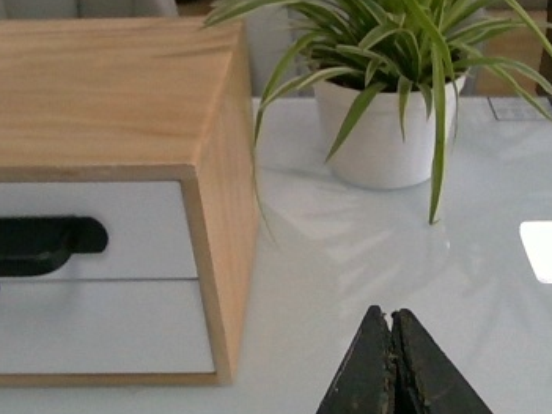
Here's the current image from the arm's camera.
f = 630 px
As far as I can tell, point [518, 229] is 64.4 cm from the camera.
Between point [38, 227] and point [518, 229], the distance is 46.9 cm.
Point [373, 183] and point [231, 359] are 28.9 cm apart.
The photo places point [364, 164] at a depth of 68.3 cm.
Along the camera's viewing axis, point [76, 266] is 43.0 cm out.
